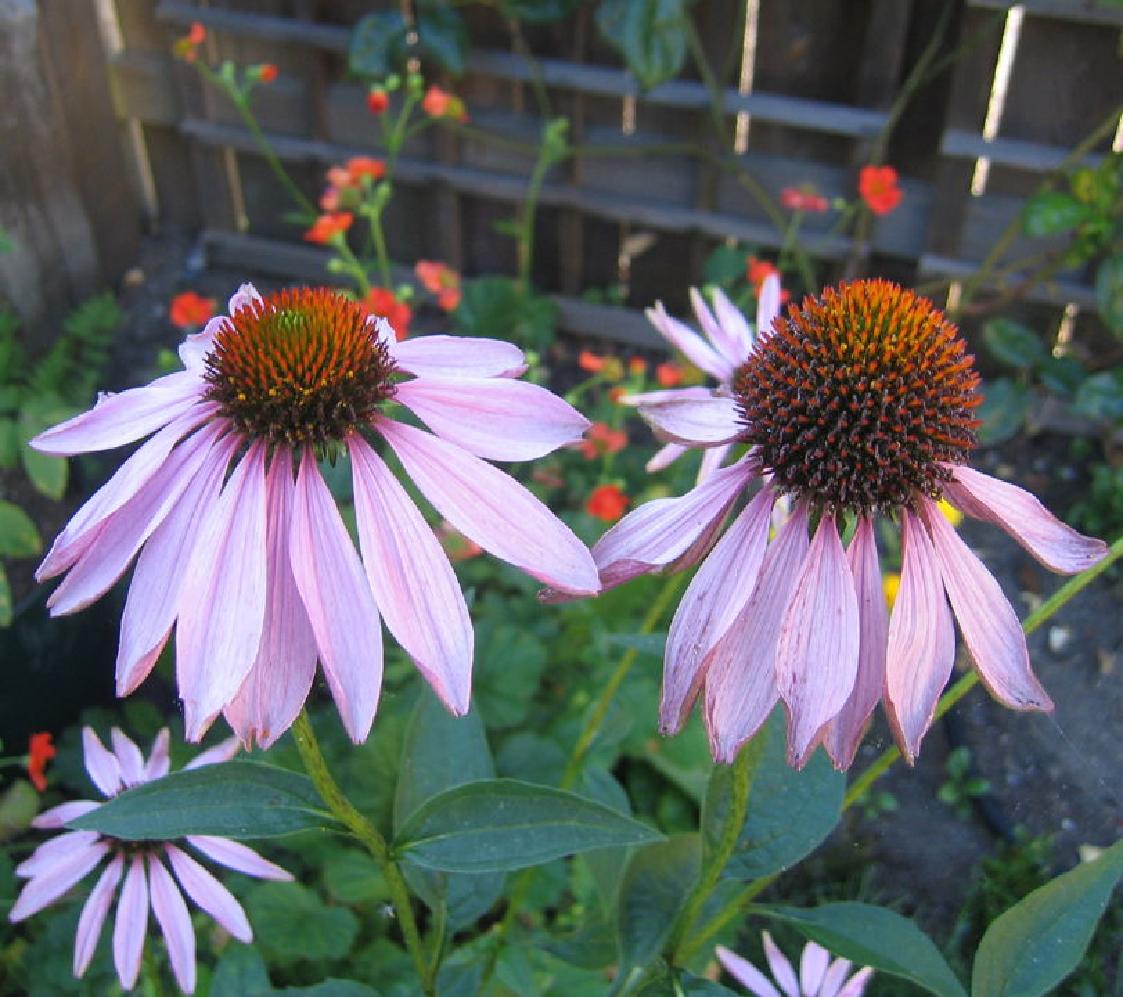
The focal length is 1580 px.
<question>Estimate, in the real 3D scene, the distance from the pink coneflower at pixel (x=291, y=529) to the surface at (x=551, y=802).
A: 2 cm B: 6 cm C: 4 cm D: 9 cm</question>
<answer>B: 6 cm</answer>
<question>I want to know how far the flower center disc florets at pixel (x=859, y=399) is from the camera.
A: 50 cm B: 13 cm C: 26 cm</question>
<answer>C: 26 cm</answer>
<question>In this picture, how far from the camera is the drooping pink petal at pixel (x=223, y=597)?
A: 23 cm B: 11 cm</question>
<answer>A: 23 cm</answer>
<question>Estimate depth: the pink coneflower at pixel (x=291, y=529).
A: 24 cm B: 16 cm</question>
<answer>A: 24 cm</answer>
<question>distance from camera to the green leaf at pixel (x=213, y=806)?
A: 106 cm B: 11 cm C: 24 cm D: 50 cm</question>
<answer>C: 24 cm</answer>
